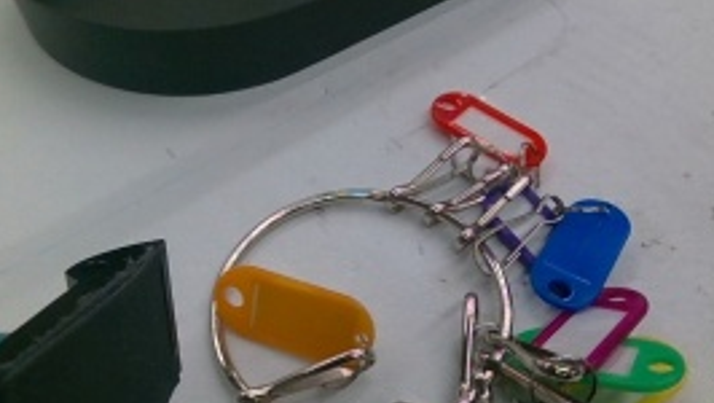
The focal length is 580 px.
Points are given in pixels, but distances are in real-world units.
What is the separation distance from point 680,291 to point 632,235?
0.025m

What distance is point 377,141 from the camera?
0.222 m

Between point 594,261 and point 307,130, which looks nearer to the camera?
point 594,261

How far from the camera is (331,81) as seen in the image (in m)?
0.241

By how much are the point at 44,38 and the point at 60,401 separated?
0.683 ft

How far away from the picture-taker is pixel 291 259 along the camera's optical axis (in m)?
0.188

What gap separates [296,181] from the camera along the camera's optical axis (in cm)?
20.8

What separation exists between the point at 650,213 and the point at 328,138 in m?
0.121

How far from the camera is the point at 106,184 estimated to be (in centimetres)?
20.5

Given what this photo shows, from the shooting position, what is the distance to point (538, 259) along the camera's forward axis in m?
0.182

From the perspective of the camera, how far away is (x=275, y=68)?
23.5cm

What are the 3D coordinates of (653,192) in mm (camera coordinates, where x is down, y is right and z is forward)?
(-4, 110, 210)

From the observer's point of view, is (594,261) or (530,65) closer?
(594,261)

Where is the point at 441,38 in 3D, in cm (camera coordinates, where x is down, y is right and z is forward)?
(-7.2, 3.8, 26.2)

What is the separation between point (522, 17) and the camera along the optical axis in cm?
27.5

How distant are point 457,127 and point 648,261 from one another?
8.3cm

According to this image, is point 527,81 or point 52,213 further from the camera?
point 527,81

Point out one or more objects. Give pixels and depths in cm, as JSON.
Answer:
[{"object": "orange tag", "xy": [293, 310], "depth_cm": 16.2}]
